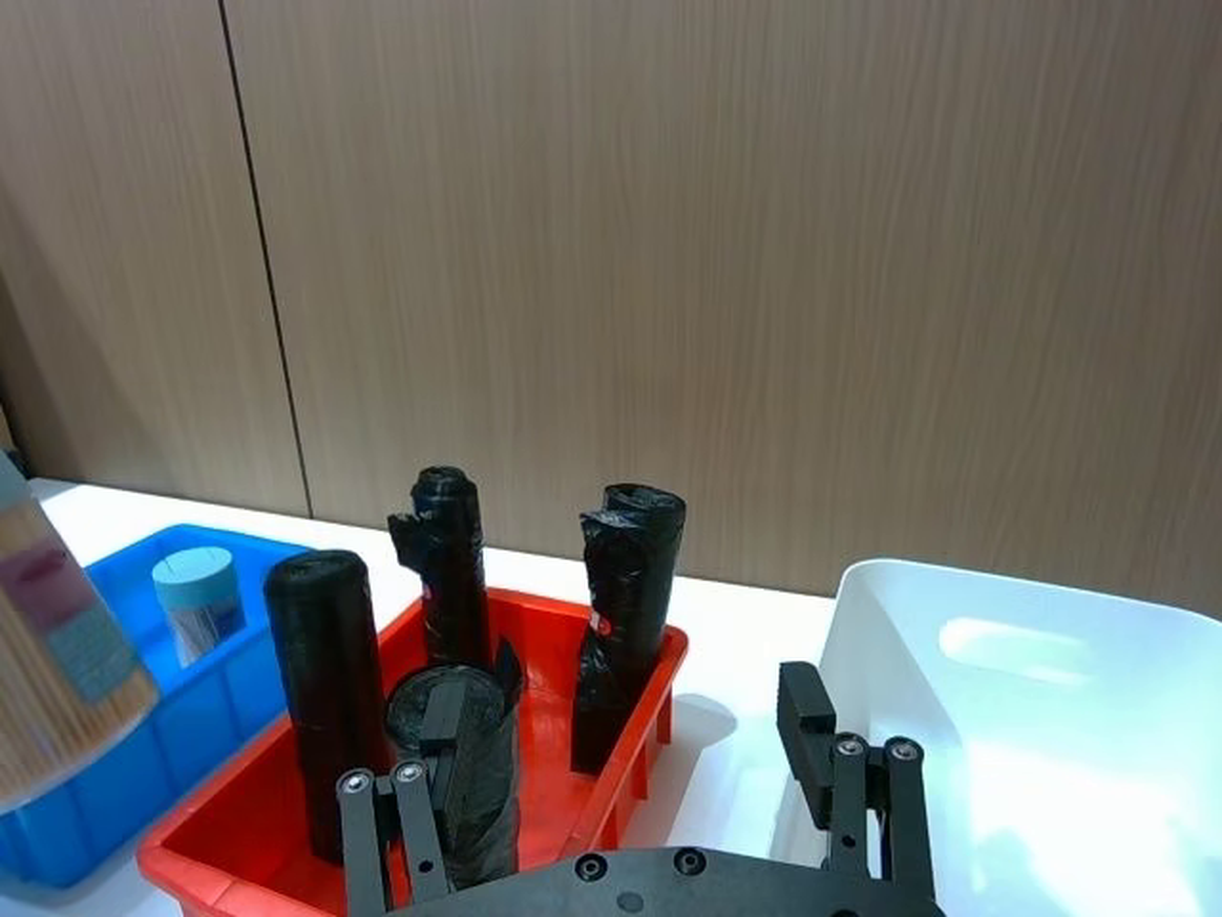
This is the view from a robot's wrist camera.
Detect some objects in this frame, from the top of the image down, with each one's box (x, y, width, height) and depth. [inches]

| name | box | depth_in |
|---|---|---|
| black plastic bag roll | [388, 466, 101, 203] | 17.2 |
| black plastic bag roll | [571, 483, 114, 291] | 15.6 |
| blue plastic bin | [0, 525, 307, 363] | 16.9 |
| black plastic bag roll | [263, 550, 128, 314] | 13.0 |
| white plastic bin | [821, 560, 401, 357] | 16.6 |
| red plastic bin | [137, 588, 550, 329] | 13.7 |
| black plastic bag roll | [386, 644, 137, 246] | 5.3 |

